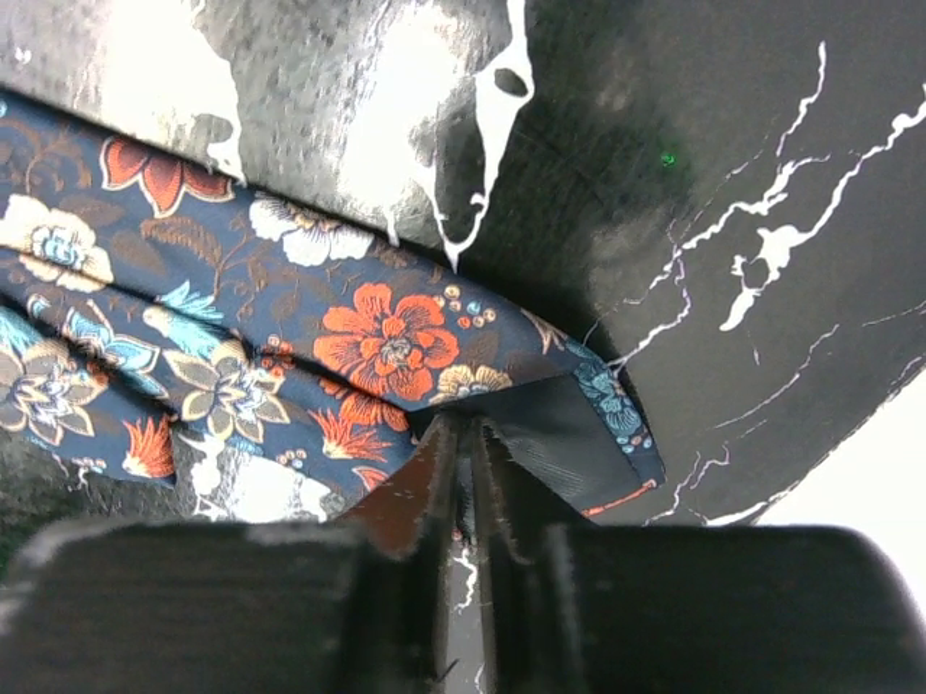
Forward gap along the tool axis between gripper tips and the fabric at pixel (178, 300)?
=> 1.4 centimetres
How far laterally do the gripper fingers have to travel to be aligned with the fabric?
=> left 6.6 centimetres
